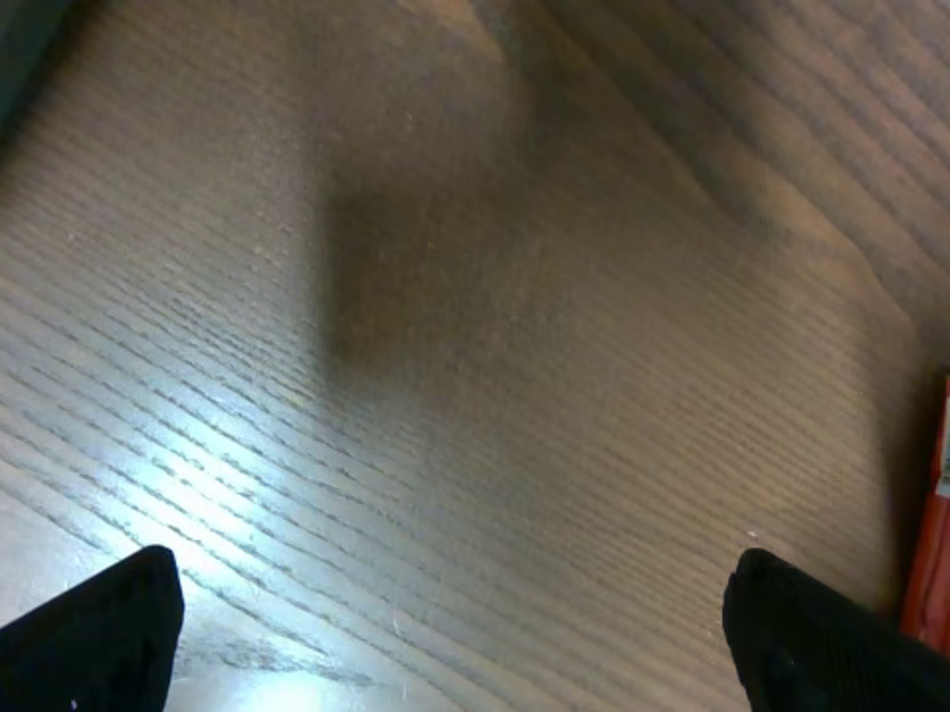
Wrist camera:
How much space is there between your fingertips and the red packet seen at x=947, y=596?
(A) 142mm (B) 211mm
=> (B) 211mm
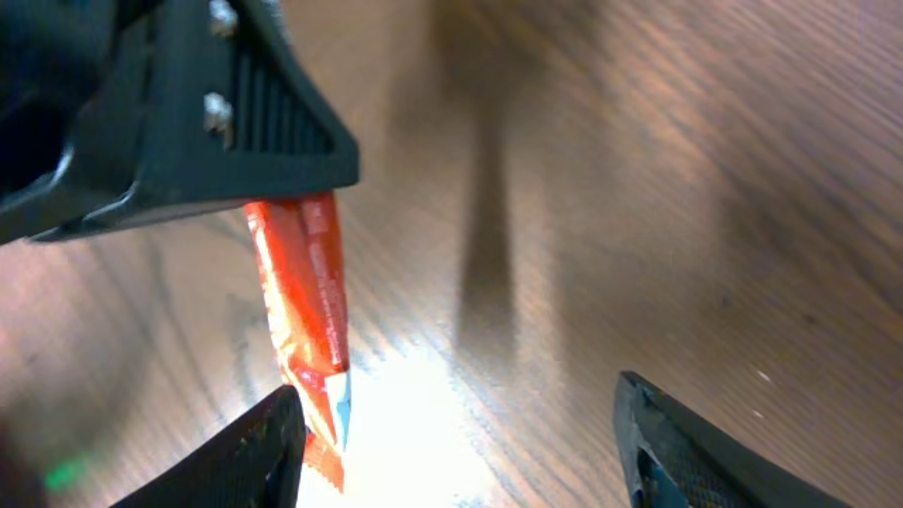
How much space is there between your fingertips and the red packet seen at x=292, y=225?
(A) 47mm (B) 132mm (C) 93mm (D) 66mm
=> (D) 66mm
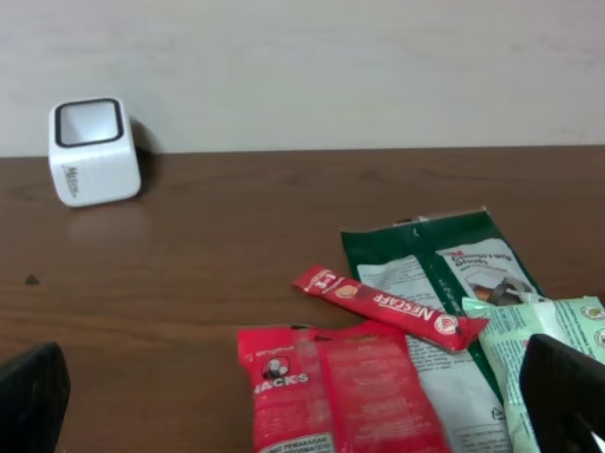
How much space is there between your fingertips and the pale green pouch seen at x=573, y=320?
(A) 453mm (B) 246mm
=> (B) 246mm
